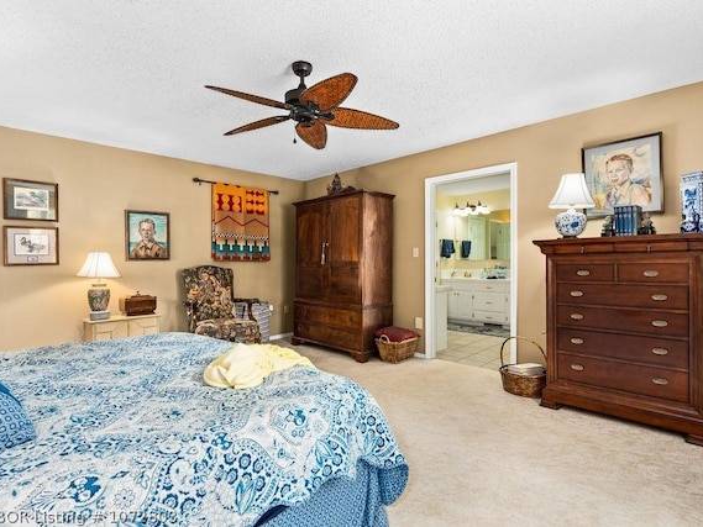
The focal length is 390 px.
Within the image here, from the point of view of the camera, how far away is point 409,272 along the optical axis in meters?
4.80

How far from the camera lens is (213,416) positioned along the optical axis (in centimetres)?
128

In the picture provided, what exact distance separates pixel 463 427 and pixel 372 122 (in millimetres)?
2207

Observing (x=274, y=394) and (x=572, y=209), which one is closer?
(x=274, y=394)

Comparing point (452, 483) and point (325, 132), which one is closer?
point (452, 483)

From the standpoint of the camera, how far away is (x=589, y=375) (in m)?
2.87

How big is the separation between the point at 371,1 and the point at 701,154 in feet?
8.82

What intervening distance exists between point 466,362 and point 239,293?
311 centimetres

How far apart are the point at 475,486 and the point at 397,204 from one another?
139 inches

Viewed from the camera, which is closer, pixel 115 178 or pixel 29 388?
pixel 29 388

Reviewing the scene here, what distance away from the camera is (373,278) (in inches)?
185

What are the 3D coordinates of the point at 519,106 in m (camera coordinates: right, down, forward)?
(1.43, -1.33, 3.30)

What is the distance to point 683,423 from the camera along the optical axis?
2.46m

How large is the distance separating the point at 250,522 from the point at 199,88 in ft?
9.50

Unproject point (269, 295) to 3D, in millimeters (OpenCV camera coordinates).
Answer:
(-1205, 477, 5717)

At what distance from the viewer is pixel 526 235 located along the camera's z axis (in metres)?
3.75

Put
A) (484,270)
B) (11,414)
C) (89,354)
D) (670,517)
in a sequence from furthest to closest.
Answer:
(484,270), (89,354), (670,517), (11,414)

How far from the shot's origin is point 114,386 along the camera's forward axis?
62.3 inches

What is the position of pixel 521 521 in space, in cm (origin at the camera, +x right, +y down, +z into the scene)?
(76, 114, 172)

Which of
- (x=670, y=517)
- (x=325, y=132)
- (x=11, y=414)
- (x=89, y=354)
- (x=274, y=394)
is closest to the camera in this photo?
(x=11, y=414)

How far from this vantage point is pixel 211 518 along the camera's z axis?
40.1 inches

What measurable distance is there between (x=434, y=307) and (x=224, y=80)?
10.7 ft

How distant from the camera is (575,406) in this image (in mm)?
2967
